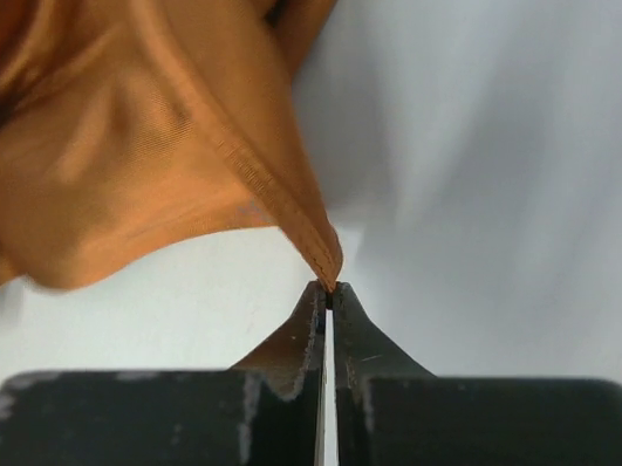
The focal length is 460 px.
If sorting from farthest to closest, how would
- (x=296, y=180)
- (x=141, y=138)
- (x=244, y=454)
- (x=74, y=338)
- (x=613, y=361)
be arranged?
(x=74, y=338), (x=141, y=138), (x=613, y=361), (x=296, y=180), (x=244, y=454)

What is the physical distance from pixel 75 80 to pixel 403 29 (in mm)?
150

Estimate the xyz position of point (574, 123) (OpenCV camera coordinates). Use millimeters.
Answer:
(88, -37, 146)

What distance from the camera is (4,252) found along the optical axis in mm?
239

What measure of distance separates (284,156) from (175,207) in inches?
3.33

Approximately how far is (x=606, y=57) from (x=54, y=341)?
12.07 inches

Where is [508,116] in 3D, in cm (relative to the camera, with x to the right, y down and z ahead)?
(6.8, -4.0, 15.3)

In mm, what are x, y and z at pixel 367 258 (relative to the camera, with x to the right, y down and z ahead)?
(23, 10, 183)

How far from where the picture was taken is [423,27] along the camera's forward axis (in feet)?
0.53

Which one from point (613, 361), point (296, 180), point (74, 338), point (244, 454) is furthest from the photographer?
point (74, 338)

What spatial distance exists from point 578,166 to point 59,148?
0.677ft

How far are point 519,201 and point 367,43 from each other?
0.08m

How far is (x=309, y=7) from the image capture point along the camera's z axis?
0.17m

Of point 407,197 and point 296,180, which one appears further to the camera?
point 407,197

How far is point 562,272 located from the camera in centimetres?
15.4

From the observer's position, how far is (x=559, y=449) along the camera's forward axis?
0.03 m

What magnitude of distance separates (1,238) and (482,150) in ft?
0.74

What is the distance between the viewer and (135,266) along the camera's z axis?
0.24 meters

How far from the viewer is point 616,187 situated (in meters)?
0.14

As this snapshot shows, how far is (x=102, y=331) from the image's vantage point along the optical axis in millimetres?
258

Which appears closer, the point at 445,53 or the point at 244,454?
the point at 244,454

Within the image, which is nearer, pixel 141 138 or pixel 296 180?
pixel 296 180

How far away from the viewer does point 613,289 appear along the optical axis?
0.486ft
